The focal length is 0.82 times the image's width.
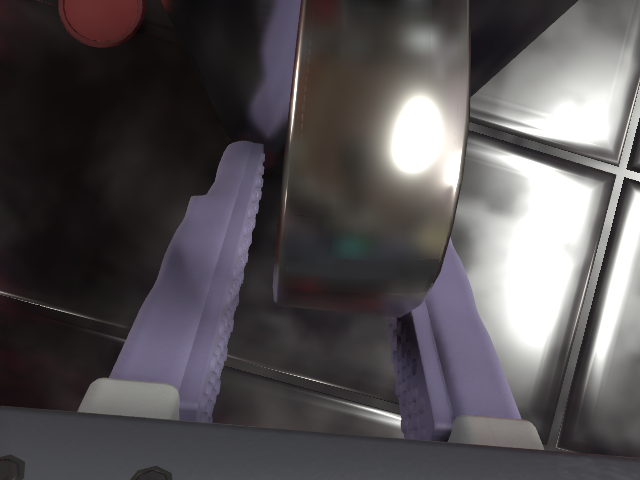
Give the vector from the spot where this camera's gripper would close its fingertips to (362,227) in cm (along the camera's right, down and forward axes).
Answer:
(0.5, 1.9, -11.6)

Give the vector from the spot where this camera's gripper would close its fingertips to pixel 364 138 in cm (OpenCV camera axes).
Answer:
(0.5, 1.1, -11.8)

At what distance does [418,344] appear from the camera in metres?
0.094

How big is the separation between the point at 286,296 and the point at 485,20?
0.045m

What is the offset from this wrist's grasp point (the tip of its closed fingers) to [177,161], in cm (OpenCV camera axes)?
(-6.2, -1.4, 6.5)

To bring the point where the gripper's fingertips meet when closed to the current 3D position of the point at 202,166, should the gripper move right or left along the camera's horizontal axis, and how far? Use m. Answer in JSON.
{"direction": "left", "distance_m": 0.051}

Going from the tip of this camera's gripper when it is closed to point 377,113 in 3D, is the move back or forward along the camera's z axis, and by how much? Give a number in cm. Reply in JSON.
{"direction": "back", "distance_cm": 11.8}

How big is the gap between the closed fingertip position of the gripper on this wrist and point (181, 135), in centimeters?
9.2

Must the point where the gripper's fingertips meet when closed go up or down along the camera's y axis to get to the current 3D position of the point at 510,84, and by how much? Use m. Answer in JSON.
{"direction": "up", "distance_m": 0.050}

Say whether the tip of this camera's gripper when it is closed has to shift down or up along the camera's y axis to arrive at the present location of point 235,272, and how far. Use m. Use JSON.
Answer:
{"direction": "down", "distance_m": 0.027}

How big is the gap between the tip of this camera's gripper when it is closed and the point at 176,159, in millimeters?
91

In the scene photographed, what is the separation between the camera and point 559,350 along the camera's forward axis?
23.8 cm

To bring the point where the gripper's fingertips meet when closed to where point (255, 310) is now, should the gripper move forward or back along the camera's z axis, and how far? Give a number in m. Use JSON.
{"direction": "forward", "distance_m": 0.064}

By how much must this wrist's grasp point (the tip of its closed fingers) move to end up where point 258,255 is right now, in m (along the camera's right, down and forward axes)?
(-0.026, 0.027, 0.065)

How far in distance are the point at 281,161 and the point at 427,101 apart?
13.7 cm

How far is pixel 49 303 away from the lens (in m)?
0.227

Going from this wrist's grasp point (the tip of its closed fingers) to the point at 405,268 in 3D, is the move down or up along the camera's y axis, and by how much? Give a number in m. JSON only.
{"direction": "down", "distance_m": 0.024}

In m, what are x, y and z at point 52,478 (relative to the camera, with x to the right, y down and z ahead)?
(-0.027, 0.024, 0.054)

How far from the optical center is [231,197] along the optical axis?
12.9 cm

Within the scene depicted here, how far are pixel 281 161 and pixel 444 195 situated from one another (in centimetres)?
13.7
